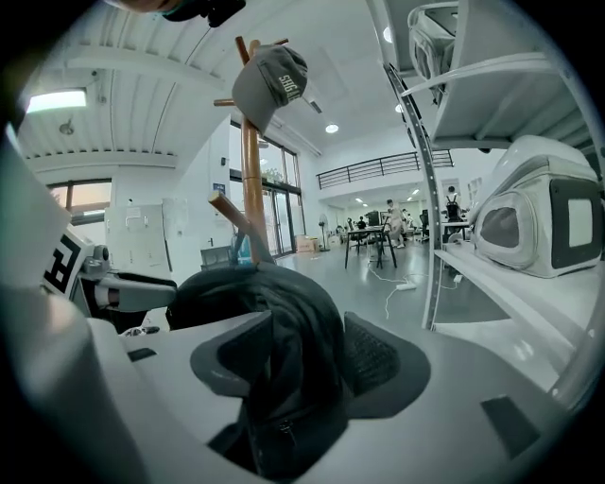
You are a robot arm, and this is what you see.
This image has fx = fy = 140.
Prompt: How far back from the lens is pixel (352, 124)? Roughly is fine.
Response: 4.1 m

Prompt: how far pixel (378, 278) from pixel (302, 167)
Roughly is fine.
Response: 5.4 m

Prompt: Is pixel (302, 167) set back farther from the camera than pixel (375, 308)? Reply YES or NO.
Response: YES

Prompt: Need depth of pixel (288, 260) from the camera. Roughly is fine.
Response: 4.2 m

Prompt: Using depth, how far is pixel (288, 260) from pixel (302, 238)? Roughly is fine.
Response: 1.3 m

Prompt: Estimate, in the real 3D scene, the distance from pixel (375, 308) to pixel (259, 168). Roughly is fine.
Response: 1.6 m

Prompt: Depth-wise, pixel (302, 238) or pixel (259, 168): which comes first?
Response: Pixel (259, 168)

